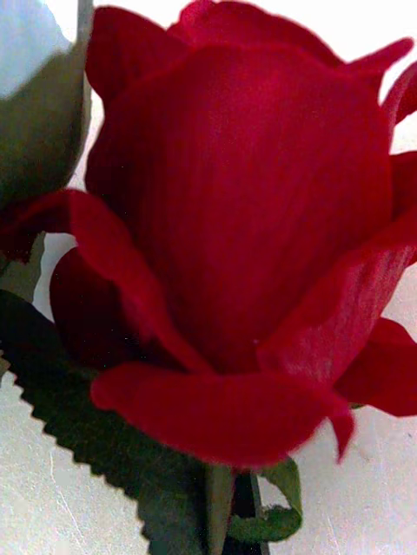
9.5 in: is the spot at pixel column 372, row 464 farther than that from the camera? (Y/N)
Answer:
N
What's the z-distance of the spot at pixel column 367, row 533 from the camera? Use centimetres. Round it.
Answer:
11 cm
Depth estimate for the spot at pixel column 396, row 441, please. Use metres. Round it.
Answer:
0.10 m
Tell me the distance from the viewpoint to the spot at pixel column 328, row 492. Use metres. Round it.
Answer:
0.10 m
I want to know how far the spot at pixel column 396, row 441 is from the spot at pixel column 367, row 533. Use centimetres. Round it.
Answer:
3 cm
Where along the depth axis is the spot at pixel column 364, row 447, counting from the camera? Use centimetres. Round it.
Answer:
10 cm
